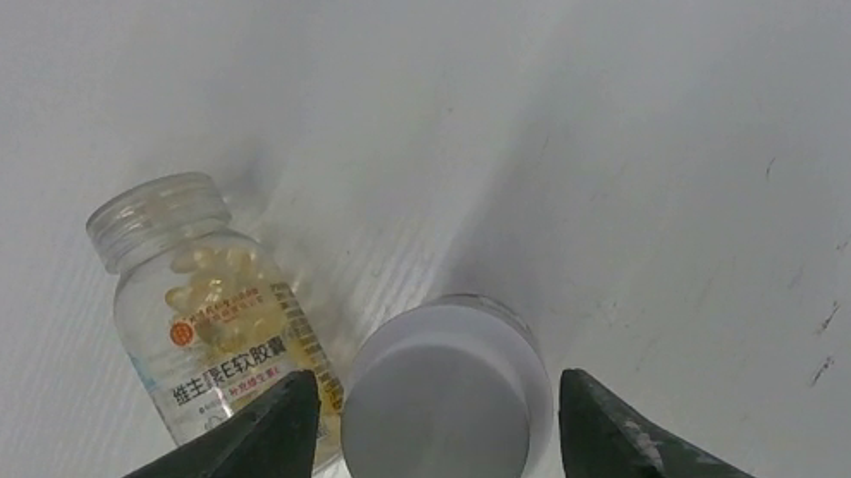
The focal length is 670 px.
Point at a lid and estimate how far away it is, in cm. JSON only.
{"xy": [157, 208], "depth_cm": 18.8}
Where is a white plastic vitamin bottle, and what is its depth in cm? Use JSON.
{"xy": [212, 324], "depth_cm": 18.2}
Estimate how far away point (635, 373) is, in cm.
21.4
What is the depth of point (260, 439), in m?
0.104
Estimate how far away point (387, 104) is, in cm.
21.9
